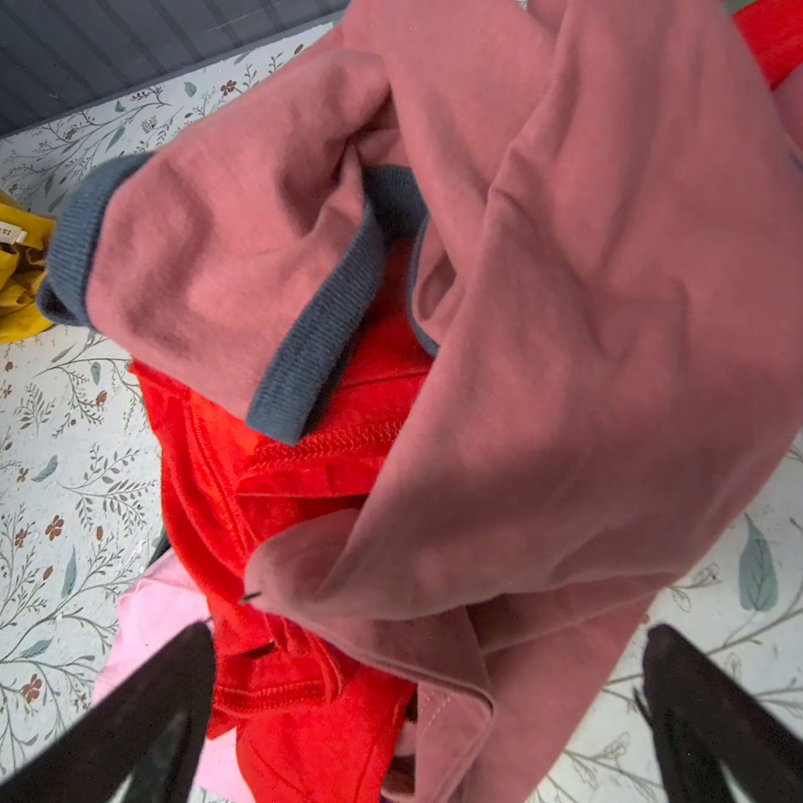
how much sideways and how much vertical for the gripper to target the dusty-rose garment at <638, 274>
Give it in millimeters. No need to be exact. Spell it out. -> right by sixty-three millimetres / up by fifty-seven millimetres
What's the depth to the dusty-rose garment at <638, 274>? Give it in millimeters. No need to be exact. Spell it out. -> one hundred thirty-three millimetres
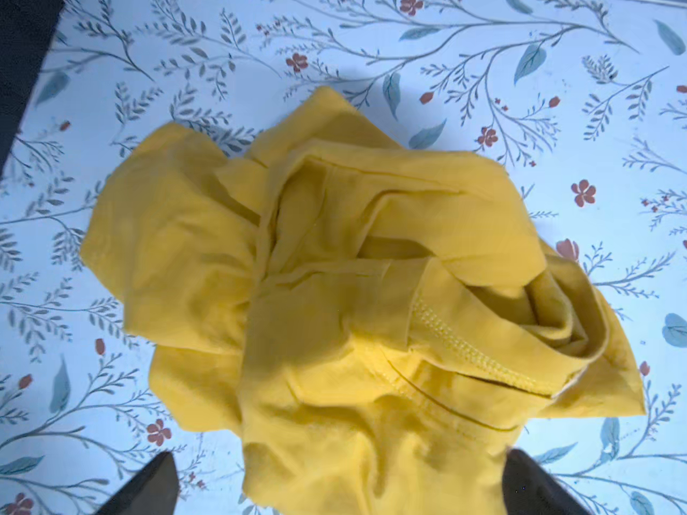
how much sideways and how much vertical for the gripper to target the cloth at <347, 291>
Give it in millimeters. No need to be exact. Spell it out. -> right by five millimetres / up by ten millimetres
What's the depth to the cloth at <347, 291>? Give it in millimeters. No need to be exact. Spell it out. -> one hundred fifty-three millimetres
